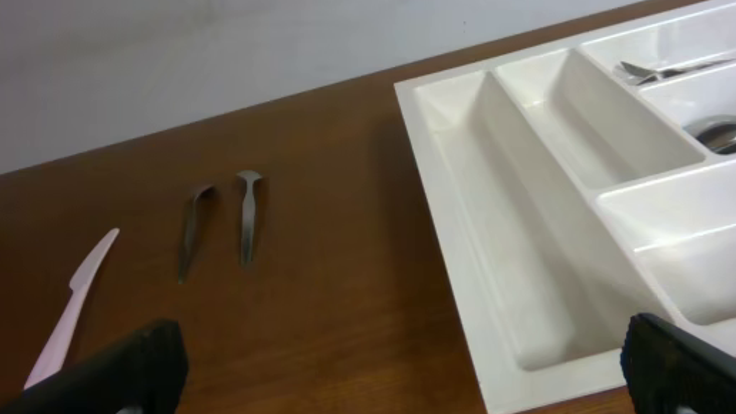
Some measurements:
**Should the TCP slide left or right to align with the metal utensil seen at (250, 176)? Answer in a sentence.**
I'd say left.

**Tell me if the pale pink knife seen at (50, 361) is further right than the fingers. (yes/no)**
no

**Camera distance of the metal utensil seen at (250, 176)? Tell me briefly.**
Around 18.3 inches.

**Would moving the gripper 3 inches in its pointing direction leave it still before the pale pink knife seen at (50, 361)? (yes/no)**
yes

